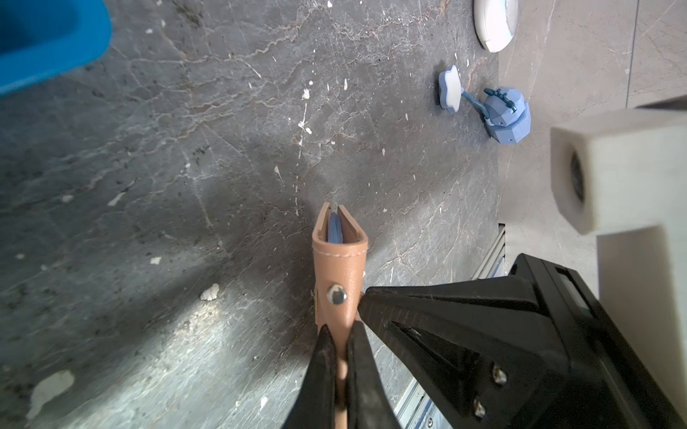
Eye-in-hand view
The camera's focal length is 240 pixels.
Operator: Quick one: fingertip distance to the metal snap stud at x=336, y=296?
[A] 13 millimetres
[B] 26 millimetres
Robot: B
